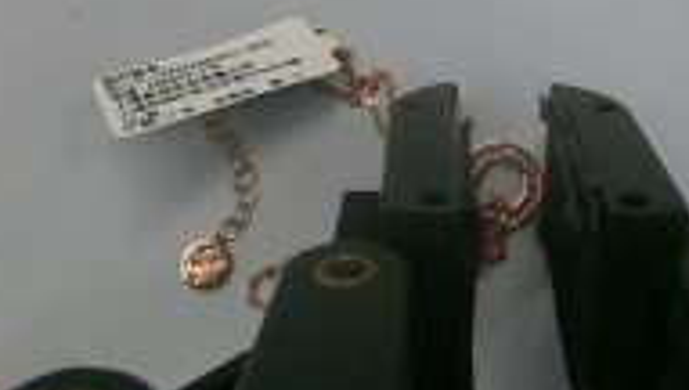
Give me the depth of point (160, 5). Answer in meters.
Seen from the camera, point (160, 5) lies at a depth of 0.118 meters.
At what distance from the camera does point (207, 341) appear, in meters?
The depth of point (207, 341) is 0.112 meters.
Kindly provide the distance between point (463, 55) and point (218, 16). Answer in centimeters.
Point (218, 16) lies at a distance from point (463, 55) of about 3.6 centimeters.
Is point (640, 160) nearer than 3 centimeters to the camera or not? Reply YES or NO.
NO
